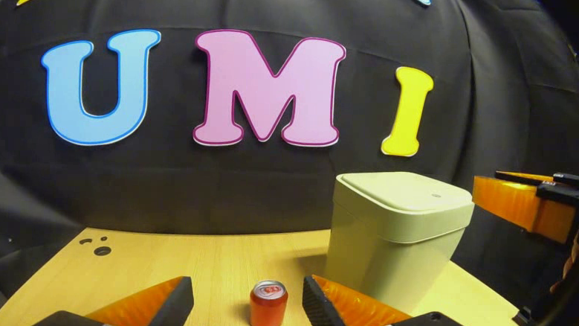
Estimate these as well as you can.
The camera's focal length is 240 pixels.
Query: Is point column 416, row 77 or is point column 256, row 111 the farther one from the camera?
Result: Point column 416, row 77.
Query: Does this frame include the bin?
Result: Yes.
